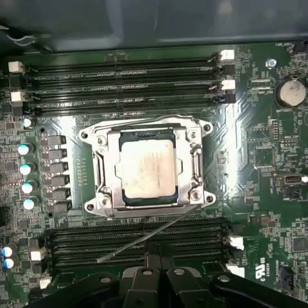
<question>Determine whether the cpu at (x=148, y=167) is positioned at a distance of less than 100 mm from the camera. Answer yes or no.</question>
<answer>No</answer>
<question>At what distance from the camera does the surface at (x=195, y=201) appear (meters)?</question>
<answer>Roughly 0.200 m</answer>
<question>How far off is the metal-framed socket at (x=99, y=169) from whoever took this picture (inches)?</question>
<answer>Roughly 7.6 in</answer>
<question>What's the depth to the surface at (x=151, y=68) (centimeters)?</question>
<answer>Roughly 19.4 cm</answer>
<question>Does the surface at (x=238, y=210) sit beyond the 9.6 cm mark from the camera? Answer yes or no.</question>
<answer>Yes</answer>
